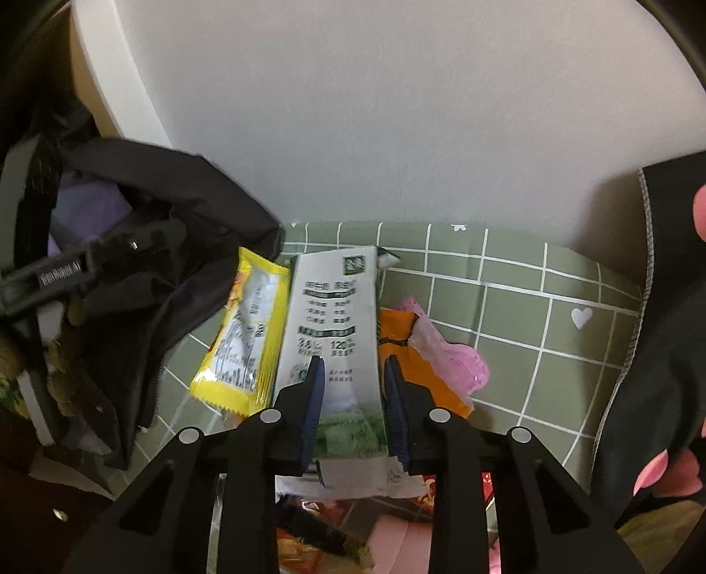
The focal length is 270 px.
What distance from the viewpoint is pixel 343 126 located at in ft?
0.57

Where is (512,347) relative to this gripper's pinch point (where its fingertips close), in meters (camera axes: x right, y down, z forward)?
(0.101, -0.004, 0.023)

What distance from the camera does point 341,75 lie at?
0.450ft

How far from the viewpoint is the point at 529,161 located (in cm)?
13.0

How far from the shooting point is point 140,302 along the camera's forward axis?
0.848 ft

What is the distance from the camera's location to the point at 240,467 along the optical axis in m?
0.06

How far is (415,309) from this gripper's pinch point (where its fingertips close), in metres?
0.09

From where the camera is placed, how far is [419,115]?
143mm

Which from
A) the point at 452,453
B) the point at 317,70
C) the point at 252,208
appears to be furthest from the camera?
the point at 252,208

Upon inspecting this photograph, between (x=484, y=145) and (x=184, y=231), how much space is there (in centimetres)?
20.9

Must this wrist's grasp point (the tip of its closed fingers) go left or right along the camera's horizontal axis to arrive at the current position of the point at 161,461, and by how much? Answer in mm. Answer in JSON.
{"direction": "left", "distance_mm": 54}

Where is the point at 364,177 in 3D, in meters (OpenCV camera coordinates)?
(0.009, -0.098, 0.209)

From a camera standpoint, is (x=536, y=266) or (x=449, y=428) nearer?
(x=449, y=428)

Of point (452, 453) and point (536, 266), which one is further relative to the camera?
point (536, 266)

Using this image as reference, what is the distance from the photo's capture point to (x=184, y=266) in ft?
0.96

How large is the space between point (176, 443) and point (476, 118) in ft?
0.68

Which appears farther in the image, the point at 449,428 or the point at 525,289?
the point at 525,289

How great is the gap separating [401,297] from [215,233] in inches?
9.89

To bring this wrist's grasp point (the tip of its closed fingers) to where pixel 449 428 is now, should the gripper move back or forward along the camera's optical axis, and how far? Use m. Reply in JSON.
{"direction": "back", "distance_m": 0.058}

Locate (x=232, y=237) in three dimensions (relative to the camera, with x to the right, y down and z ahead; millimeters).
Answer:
(-146, -73, 305)

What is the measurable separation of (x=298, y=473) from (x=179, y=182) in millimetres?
307

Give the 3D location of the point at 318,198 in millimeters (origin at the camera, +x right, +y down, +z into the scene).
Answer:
(-34, -96, 255)

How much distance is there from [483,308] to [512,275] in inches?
1.20

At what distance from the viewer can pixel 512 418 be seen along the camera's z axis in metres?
0.15

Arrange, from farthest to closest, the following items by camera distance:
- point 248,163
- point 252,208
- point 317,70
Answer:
point 252,208 > point 248,163 > point 317,70

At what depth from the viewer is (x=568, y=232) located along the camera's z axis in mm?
150

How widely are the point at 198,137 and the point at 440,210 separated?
0.28m
